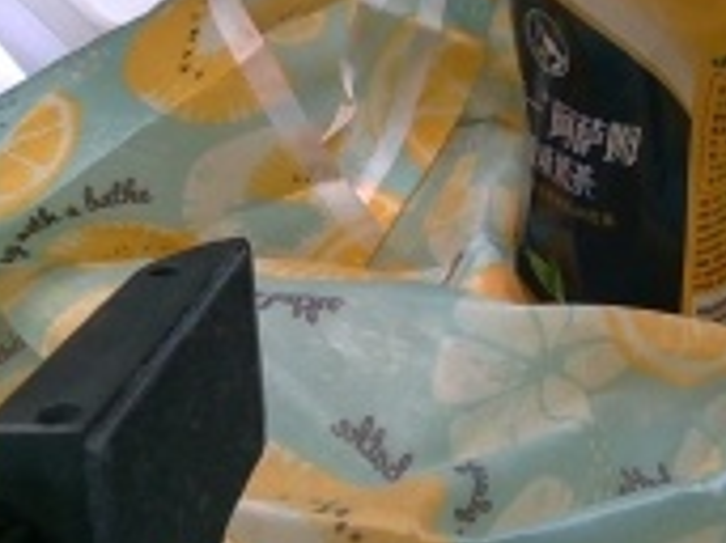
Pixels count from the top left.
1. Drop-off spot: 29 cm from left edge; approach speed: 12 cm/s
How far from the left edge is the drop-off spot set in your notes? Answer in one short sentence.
The drop-off spot is set at 29 cm from the left edge.
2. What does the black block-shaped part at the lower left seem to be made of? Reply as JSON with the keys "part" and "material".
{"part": "black block-shaped part", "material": "plastic"}
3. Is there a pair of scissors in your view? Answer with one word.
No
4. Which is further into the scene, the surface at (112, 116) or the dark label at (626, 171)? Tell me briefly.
The surface at (112, 116) is deeper.
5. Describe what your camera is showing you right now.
A pale blue-green sheet or bag printed with orange slices, flowers and cursive words fills most of the view, with creases and folds across it. A bottle or pack with a dark label, Chinese characters and yellow edges stands at the upper right. A black block-like part with two holes juts in from the lower left, probably part of the gripper.
